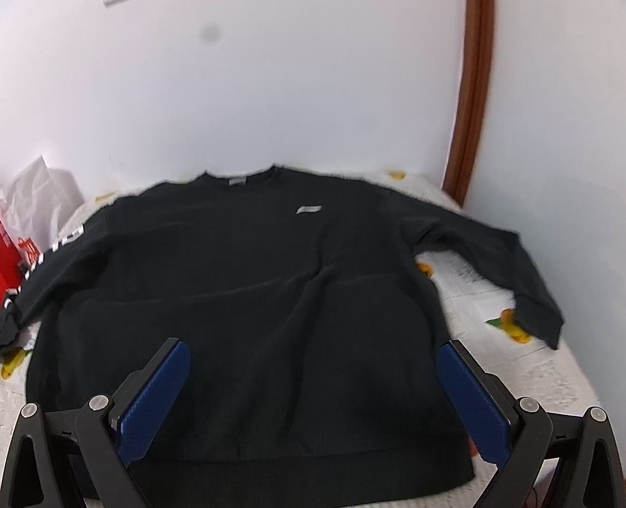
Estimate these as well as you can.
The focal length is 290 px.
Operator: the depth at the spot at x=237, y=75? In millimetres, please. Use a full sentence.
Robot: The estimated depth of the spot at x=237, y=75 from the camera is 514 millimeters.
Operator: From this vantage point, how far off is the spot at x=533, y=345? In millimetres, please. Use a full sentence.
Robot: The camera is separated from the spot at x=533, y=345 by 299 millimeters.
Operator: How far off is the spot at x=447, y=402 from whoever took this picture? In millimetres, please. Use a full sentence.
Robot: By my estimate, the spot at x=447, y=402 is 244 millimeters from the camera.
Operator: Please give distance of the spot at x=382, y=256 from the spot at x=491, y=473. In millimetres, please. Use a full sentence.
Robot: The spot at x=382, y=256 and the spot at x=491, y=473 are 323 millimeters apart.
